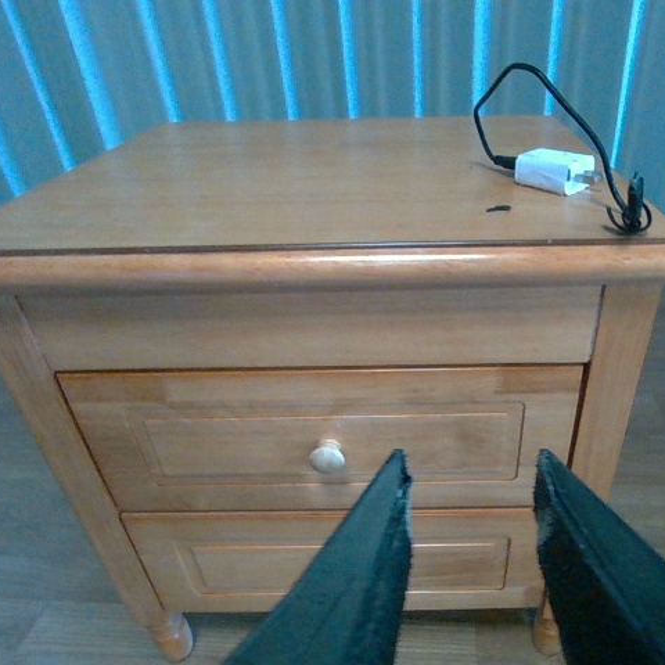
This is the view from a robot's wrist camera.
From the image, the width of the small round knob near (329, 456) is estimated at 25 mm.
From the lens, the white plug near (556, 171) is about 399 mm away.
